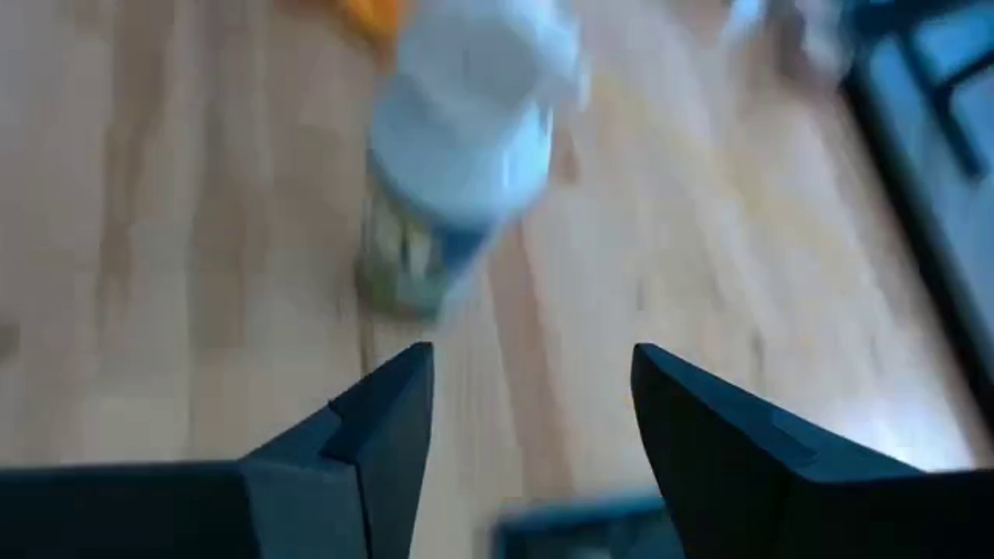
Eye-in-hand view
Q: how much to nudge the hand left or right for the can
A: 2.6 cm left
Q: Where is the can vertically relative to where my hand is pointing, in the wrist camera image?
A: 3.5 cm up
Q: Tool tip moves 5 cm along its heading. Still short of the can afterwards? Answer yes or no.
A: yes
